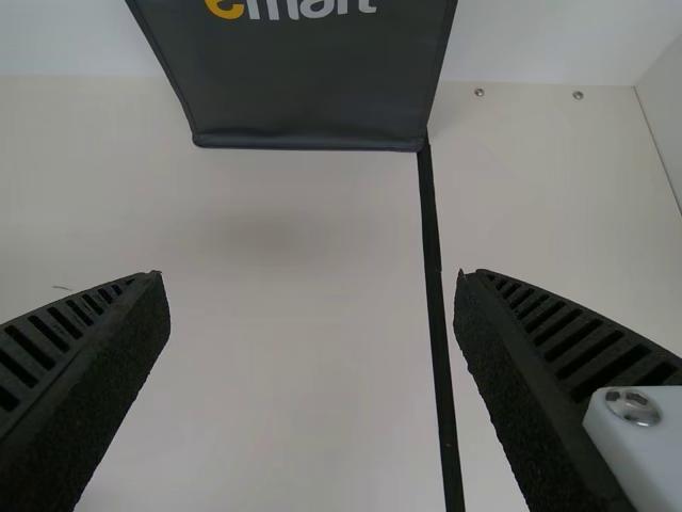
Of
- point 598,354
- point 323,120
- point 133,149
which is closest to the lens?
point 598,354

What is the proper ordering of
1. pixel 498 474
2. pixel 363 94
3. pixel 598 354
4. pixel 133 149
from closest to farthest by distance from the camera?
pixel 598 354, pixel 498 474, pixel 363 94, pixel 133 149

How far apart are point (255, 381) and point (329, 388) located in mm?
75

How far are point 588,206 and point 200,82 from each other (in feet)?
1.566

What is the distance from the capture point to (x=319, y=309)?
452 mm

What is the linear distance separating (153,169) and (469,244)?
1.312 feet

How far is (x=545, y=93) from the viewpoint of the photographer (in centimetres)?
58.5

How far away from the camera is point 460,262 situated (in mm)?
475

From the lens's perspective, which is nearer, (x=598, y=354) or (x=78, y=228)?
(x=598, y=354)

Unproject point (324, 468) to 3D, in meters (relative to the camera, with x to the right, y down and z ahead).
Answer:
(-0.016, 0.198, 0.387)

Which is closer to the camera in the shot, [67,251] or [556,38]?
[67,251]

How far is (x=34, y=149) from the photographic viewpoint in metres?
0.539

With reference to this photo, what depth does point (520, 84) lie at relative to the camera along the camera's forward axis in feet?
1.943

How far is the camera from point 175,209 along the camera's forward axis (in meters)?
0.503

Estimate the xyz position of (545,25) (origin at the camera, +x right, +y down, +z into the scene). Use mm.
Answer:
(253, -287, 516)

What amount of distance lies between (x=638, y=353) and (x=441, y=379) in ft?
1.196

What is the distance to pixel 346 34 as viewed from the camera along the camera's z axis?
400 millimetres

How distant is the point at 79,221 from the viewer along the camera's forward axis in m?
0.495

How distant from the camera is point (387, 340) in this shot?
0.438 m

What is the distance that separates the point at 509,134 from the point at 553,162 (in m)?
0.067

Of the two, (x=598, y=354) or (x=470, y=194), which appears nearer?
(x=598, y=354)

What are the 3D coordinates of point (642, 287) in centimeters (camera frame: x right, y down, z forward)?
(33.7, 3.6, 46.4)

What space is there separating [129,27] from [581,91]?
24.25 inches
